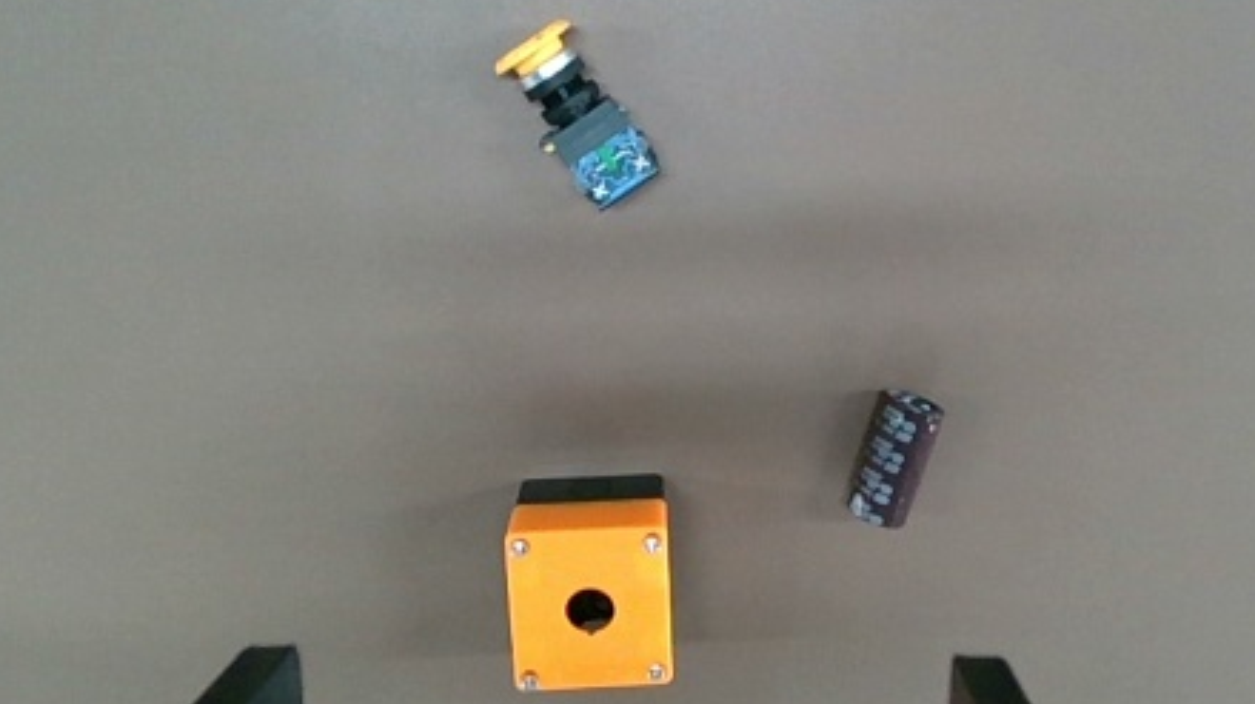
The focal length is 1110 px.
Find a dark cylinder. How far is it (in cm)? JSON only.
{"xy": [899, 457], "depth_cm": 52.7}
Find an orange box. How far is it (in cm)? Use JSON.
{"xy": [586, 588], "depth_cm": 51.1}
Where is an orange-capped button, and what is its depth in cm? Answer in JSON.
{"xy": [574, 121], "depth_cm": 48.4}
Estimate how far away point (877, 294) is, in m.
0.53
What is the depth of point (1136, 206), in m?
0.53
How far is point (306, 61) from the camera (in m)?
0.50
